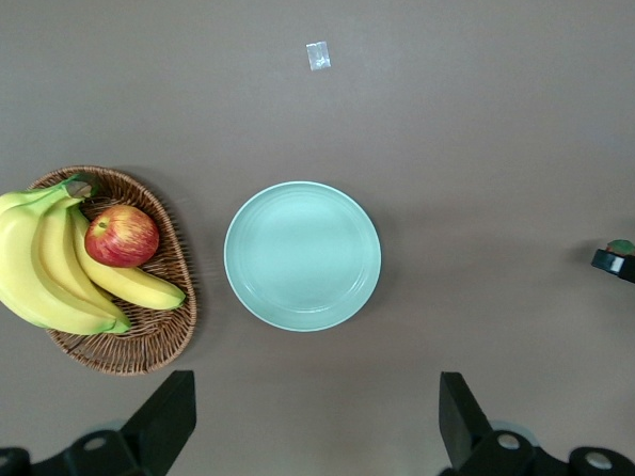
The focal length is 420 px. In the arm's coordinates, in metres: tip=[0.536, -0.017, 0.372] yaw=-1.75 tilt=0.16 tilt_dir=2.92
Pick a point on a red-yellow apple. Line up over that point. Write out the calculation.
Red-yellow apple: at (122, 238)
Where the gripper would land: (337, 203)
Offset right in the picture ~ -0.241 m
Offset up in the picture ~ -0.020 m
Picture right, in the arm's axes = (cos(yaw), sin(yaw)) = (cos(-1.75), sin(-1.75)) = (-0.178, -0.984)
Picture up, in the arm's axes = (-sin(yaw), cos(yaw)) = (0.984, -0.178)
Move = offset right * picture right + offset up * picture up = -0.241 * (-0.178, -0.984) + (-0.020) * (0.984, -0.178) = (0.023, 0.241) m
Target = tip + move = (0.536, -0.017) + (0.023, 0.241) = (0.559, 0.224) m
Length of the move = sqrt(0.023**2 + 0.241**2) = 0.242 m
Lined up already (within 0.02 m)? 0.242 >= 0.02, so no
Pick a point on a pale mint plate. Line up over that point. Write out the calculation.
Pale mint plate: at (302, 246)
Where the gripper would land: (337, 203)
Offset right in the picture ~ -0.048 m
Offset up in the picture ~ -0.055 m
Picture right, in the arm's axes = (cos(yaw), sin(yaw)) = (cos(-1.75), sin(-1.75)) = (-0.178, -0.984)
Picture up, in the arm's axes = (-sin(yaw), cos(yaw)) = (0.984, -0.178)
Move = offset right * picture right + offset up * picture up = -0.048 * (-0.178, -0.984) + (-0.055) * (0.984, -0.178) = (-0.046, 0.057) m
Target = tip + move = (0.536, -0.017) + (-0.046, 0.057) = (0.490, 0.040) m
Length of the move = sqrt((-0.046)**2 + 0.057**2) = 0.073 m
Lined up already (within 0.02 m)? 0.073 >= 0.02, so no
